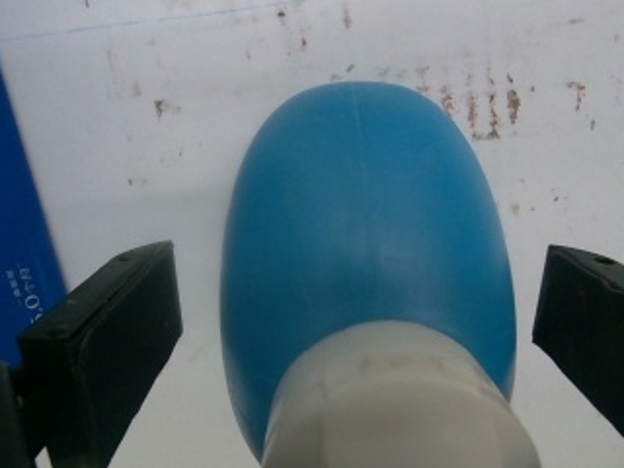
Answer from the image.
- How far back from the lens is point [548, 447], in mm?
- Point [548, 447] has a depth from the camera of 289 mm.
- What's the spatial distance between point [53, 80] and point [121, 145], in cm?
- In the real scene, point [53, 80] and point [121, 145] are separated by 5 cm, point to point.
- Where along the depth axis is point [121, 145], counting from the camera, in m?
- Relative to the camera, point [121, 145] sits at a depth of 0.23 m.
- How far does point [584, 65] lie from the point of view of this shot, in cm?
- The distance between the lens and point [584, 65] is 22 cm.
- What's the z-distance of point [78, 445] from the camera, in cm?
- In this image, the depth of point [78, 445] is roughly 6 cm.
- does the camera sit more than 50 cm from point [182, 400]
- No.
